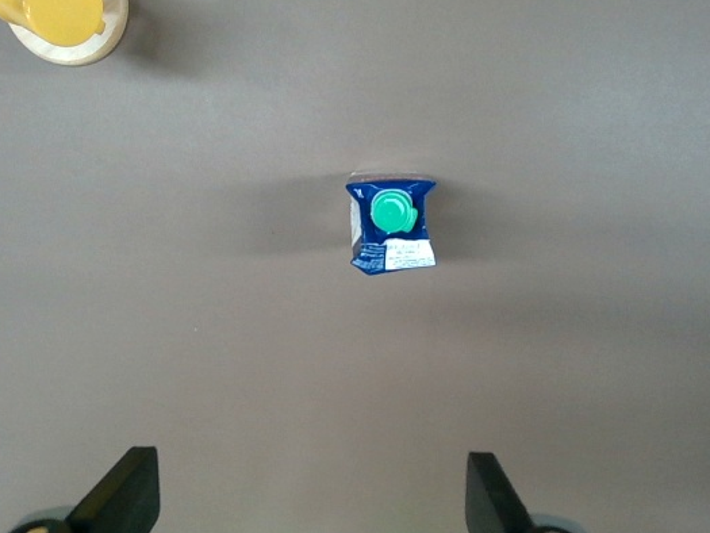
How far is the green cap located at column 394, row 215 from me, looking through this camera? Approx. 40.1 centimeters.
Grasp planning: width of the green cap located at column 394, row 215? Approx. 3.5 centimeters.
